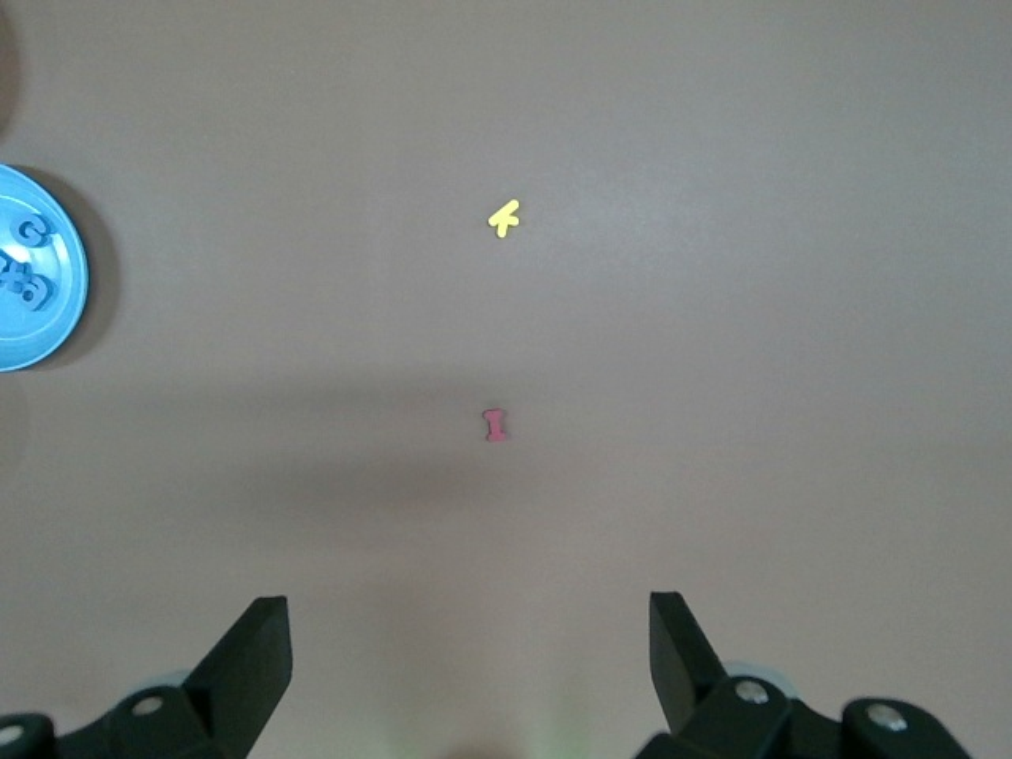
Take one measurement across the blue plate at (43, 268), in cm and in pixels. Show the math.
Actual size ≈ 15.9 cm
Edges: (44, 190), (44, 358)
Apparent size = 358 − 190 = 168 px
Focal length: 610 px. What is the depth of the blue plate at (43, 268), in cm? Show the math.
Distance = focal length × actual size ÷ apparent size = 610 × 15.9 ÷ 168 = 57.7 cm
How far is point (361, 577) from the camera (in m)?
0.649
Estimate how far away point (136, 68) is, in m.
0.566
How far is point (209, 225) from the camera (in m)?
0.588
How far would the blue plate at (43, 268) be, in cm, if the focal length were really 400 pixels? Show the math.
Distance = focal length × actual size ÷ apparent size = 400 × 15.9 ÷ 168 = 37.9 cm
